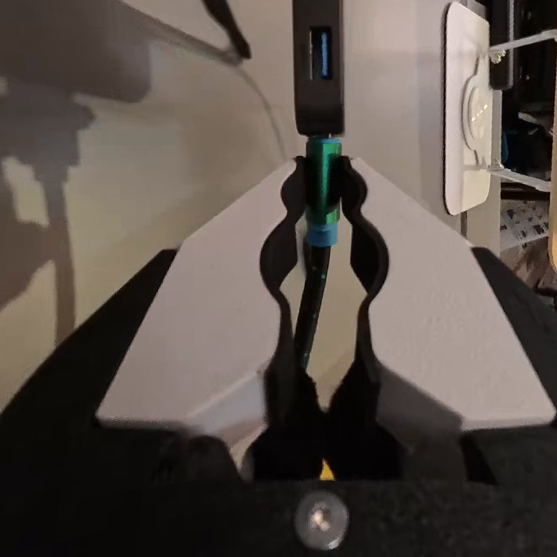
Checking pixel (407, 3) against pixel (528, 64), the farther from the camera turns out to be pixel (528, 64).
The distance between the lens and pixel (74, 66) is 0.167m.
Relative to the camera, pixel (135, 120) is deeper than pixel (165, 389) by 0.116m.
